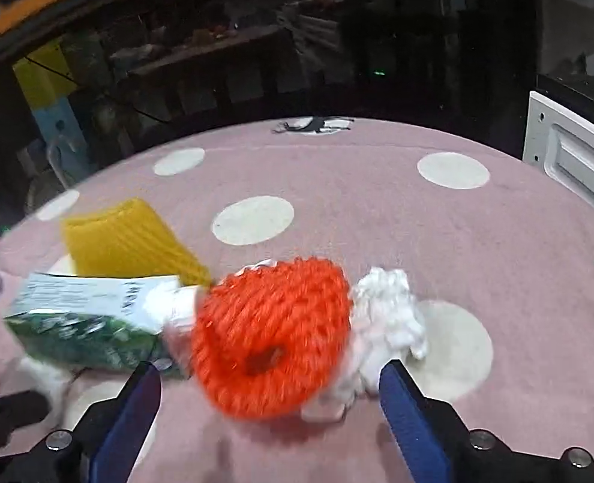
quick q: pixel (201, 251) farther from cam than pixel (150, 128)? (Y/N) -> N
quick q: pixel (426, 99) farther from cam than pixel (352, 191)? (Y/N) -> Y
quick q: pixel (329, 151) farther from cam than pixel (538, 13)? (Y/N) -> N
i need the depth for pixel (294, 418) -> 17cm
How far is it from pixel (352, 191) over to pixel (201, 251)? -> 14cm
Pixel (538, 13) from pixel (150, 128), distance? -> 125cm
Pixel (329, 151) is how far from pixel (426, 99)? -> 98cm
